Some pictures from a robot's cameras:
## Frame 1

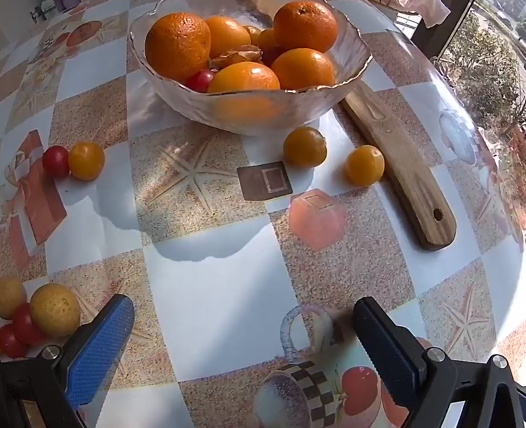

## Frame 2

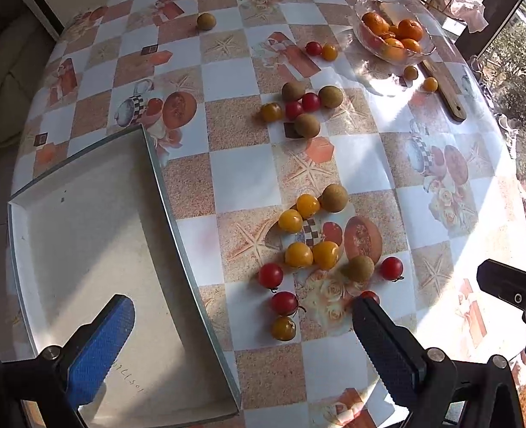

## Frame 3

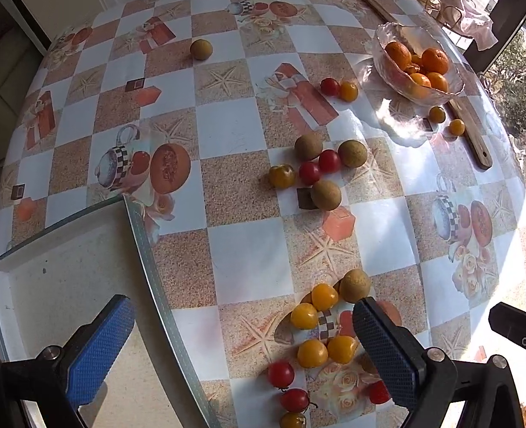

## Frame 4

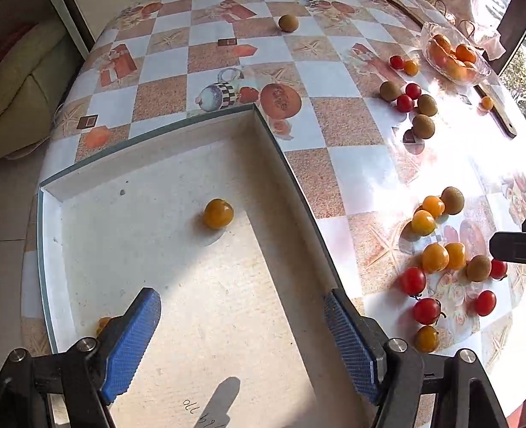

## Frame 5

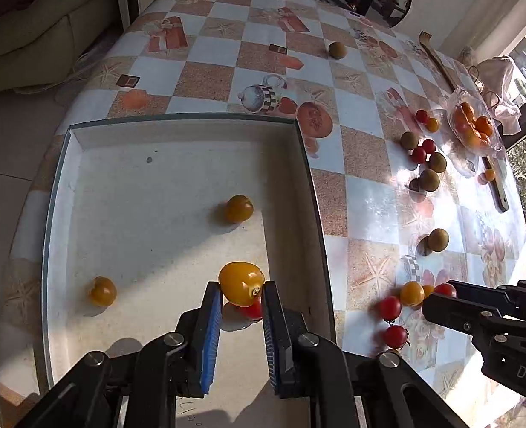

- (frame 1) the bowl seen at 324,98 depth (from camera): 0.10 metres.
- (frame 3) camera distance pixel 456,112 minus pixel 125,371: 0.08 metres.
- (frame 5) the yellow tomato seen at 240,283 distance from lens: 0.11 metres.
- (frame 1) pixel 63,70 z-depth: 0.16 metres.
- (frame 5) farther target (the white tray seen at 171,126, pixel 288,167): Pixel 288,167.
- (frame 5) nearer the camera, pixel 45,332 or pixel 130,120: Pixel 45,332.
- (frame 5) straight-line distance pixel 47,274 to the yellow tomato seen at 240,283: 0.15 metres.
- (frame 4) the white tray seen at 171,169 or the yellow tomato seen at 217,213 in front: The yellow tomato.
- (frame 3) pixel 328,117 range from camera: 0.25 metres.
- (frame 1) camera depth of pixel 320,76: 0.12 metres.
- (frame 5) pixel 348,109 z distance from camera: 0.30 metres.
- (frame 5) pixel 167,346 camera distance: 0.07 metres.
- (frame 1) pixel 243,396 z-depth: 0.10 metres.
